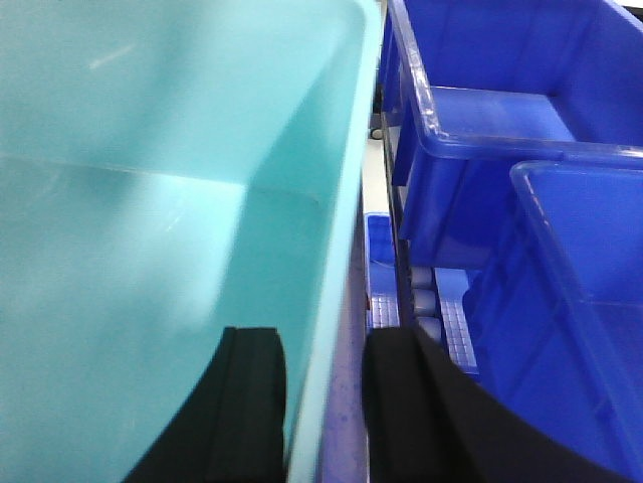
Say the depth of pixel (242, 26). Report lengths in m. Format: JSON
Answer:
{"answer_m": 0.233}
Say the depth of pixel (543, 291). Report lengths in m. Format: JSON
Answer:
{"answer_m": 0.336}
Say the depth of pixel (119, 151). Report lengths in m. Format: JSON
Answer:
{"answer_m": 0.246}
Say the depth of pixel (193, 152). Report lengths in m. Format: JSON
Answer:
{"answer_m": 0.244}
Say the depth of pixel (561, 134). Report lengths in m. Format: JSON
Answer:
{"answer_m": 0.767}
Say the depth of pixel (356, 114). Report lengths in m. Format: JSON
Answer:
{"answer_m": 0.203}
